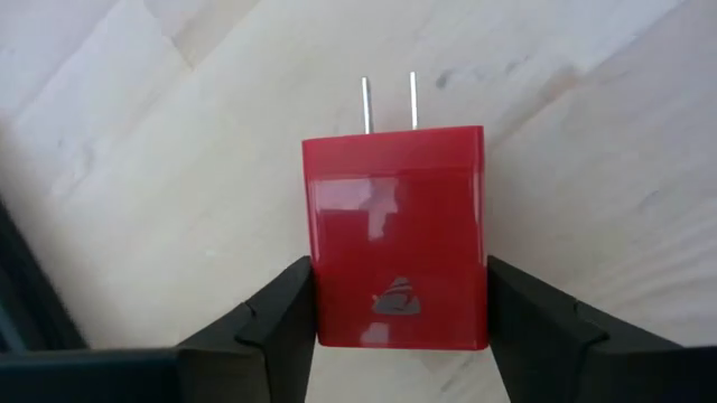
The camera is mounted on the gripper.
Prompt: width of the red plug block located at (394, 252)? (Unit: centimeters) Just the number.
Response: 4.3

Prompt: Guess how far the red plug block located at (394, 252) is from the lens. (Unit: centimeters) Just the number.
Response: 9.0

